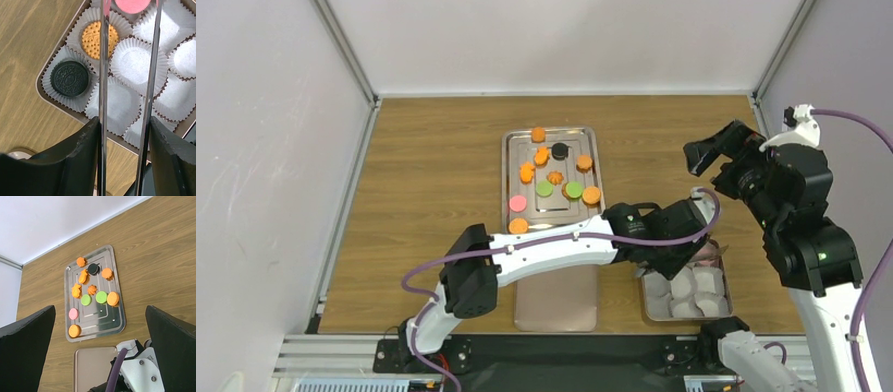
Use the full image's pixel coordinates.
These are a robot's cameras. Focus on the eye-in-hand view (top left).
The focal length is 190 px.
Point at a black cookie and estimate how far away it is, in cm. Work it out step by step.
Pixel: (69, 78)
Edge pixels: (54, 67), (85, 89)
Apparent span = sqrt((85 - 54)**2 + (89 - 67)**2) = 38 px
Actual span ~ 4.8 cm
Distance from the camera = focal length * actual span / apparent span = 190 * 4.8 / 38 = 24.0 cm
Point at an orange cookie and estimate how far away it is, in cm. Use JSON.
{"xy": [97, 39], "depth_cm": 24.1}
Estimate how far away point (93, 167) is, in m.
0.118
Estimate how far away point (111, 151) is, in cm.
29.0
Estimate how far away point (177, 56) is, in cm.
25.9
